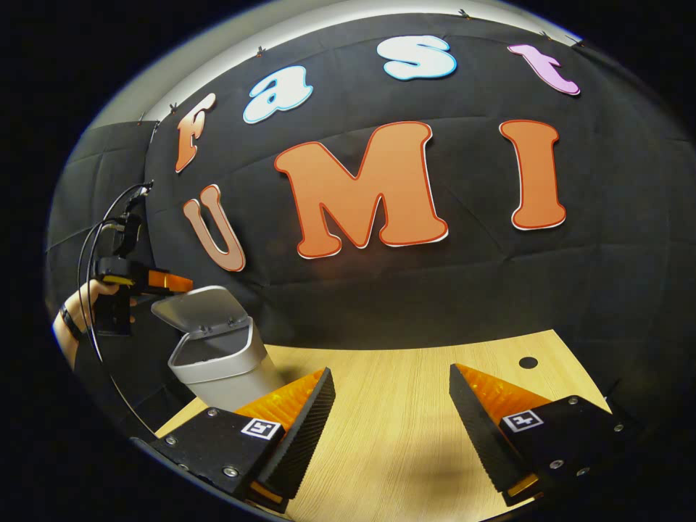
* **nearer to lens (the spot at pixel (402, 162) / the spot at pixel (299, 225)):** the spot at pixel (402, 162)
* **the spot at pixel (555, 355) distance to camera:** 411 mm
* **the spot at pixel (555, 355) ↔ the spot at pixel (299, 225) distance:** 813 mm
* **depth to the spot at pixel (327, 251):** 563 mm
